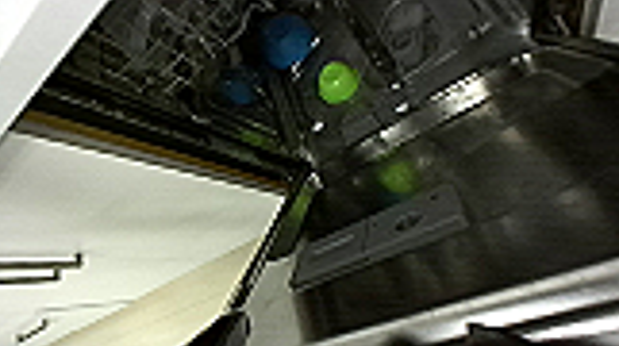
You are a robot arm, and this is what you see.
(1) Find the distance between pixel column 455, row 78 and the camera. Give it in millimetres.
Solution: 648 millimetres.
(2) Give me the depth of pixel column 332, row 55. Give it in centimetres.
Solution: 78.3 centimetres.
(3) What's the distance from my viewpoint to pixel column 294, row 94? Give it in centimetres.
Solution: 81.5 centimetres.
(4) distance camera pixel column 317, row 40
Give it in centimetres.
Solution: 78.9 centimetres.
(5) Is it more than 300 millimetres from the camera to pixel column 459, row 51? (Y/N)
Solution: Y.
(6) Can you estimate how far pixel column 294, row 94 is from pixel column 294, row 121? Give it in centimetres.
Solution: 6.7 centimetres.
